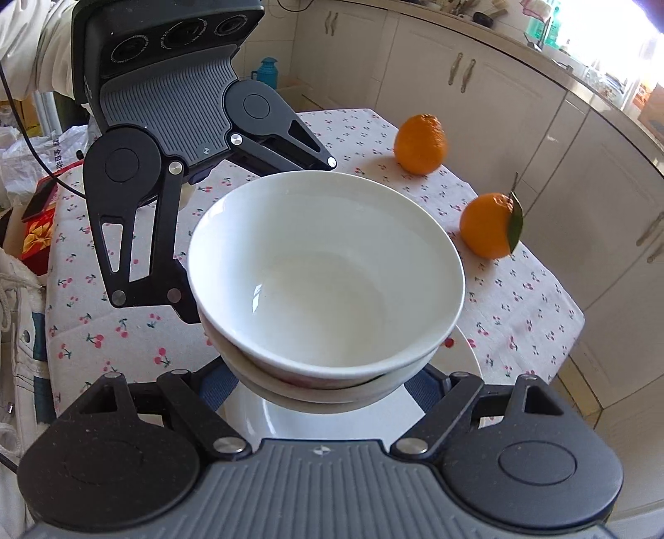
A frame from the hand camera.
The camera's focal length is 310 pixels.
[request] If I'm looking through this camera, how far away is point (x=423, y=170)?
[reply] 0.418 meters.
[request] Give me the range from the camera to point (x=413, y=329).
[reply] 0.119 meters.
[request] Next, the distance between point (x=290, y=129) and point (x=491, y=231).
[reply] 0.256 meters.
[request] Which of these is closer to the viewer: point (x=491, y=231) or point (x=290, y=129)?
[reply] Point (x=290, y=129).
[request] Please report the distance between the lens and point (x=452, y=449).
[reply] 0.052 meters.
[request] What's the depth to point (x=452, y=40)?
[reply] 0.772 meters.
